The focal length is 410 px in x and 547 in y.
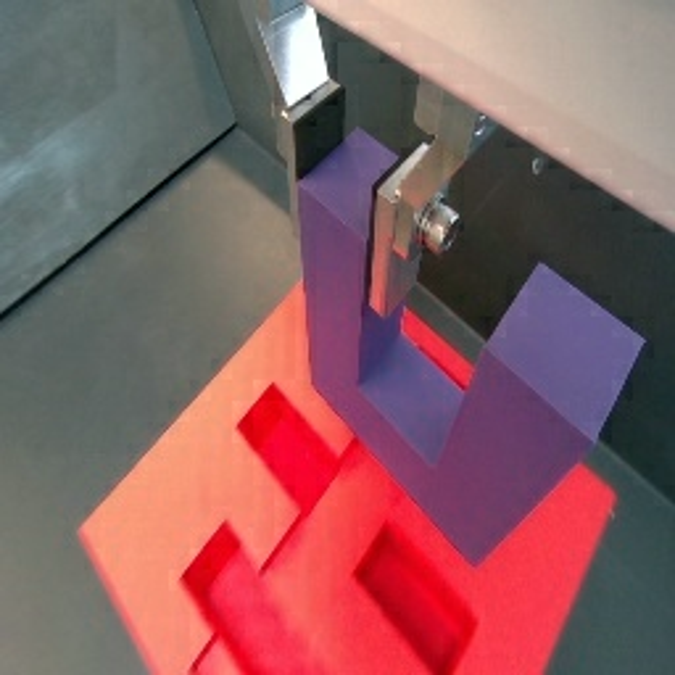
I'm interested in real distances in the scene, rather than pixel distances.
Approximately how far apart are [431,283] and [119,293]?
0.29m

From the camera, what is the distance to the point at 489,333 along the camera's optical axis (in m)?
0.35

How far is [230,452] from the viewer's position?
0.26 m

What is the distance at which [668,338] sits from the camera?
0.836 ft

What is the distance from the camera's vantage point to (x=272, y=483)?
25.5 centimetres

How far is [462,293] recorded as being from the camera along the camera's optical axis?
0.35m

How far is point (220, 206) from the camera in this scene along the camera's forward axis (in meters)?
0.43

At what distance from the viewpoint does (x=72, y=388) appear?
349 mm

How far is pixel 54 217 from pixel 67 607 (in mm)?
271

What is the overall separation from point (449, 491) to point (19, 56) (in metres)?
0.47

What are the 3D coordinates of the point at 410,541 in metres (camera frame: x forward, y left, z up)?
(0.241, -0.047, -0.090)

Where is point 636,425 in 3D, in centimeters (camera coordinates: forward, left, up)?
(29.0, -21.8, -4.7)

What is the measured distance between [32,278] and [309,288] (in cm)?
35.5

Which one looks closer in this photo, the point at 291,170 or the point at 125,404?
the point at 291,170

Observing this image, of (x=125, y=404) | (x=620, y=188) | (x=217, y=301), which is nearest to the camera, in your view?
(x=620, y=188)

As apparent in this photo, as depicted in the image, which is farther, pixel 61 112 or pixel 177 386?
pixel 61 112

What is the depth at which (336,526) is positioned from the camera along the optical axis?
251 millimetres

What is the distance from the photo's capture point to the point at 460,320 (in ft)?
1.18

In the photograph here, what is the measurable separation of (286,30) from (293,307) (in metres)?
0.20

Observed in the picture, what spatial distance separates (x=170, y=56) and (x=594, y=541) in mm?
504

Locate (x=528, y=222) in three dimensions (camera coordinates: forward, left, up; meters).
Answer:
(0.291, -0.142, 0.061)

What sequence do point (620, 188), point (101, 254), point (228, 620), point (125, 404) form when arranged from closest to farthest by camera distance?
point (620, 188), point (228, 620), point (125, 404), point (101, 254)

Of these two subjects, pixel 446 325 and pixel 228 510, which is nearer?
pixel 228 510
